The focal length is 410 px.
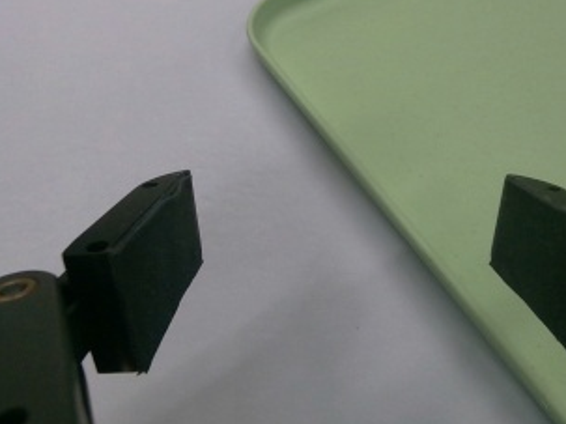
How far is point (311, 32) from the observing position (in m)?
0.21

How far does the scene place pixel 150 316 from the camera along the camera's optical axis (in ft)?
0.27

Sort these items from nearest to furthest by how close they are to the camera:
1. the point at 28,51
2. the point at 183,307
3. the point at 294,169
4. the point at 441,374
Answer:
the point at 441,374 < the point at 183,307 < the point at 294,169 < the point at 28,51

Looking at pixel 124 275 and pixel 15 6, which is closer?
pixel 124 275

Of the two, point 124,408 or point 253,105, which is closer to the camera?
point 124,408

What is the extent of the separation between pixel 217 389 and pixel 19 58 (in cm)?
20.4

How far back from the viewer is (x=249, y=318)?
0.454 feet

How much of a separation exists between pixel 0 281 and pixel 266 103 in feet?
0.45

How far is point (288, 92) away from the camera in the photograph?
7.06 inches

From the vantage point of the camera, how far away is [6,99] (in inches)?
8.16

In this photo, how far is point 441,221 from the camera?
145 mm

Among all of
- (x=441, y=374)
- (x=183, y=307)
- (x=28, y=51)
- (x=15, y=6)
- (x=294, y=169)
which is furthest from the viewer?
(x=15, y=6)

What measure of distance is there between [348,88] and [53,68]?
0.500ft

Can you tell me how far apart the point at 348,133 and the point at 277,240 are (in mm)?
56

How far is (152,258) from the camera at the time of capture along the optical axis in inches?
3.24

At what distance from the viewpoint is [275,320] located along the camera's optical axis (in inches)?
5.40

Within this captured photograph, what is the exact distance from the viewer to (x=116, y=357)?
0.08 metres

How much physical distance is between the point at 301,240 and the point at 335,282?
0.02m

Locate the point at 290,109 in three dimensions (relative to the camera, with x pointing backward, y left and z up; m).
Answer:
(-0.185, -0.004, 0.047)

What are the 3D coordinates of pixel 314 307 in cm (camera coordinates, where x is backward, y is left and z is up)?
(-13.8, -1.1, -3.2)

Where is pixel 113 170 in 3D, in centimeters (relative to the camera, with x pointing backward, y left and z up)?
(-17.8, 7.2, 1.8)

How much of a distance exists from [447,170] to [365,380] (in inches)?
3.37
